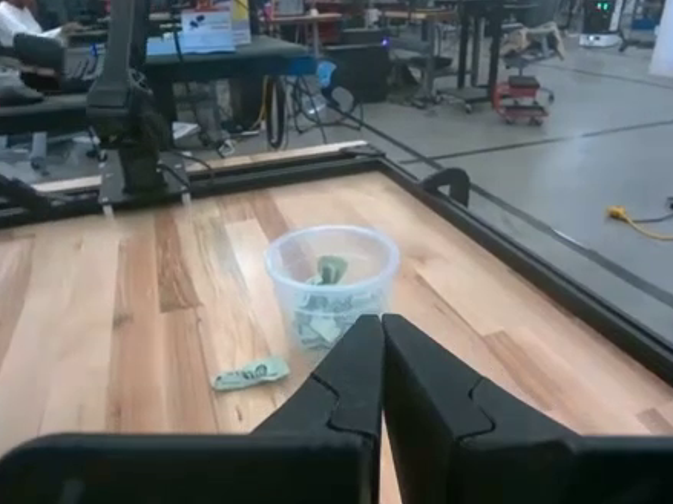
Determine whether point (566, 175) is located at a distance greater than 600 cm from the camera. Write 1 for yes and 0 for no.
0
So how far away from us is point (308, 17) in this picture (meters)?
Around 4.450 m.
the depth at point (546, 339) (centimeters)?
Around 42.7 cm.
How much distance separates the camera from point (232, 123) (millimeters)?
Around 3393 mm.
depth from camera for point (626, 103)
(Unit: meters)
Around 4.372 m.
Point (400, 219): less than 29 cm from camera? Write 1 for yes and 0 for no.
0
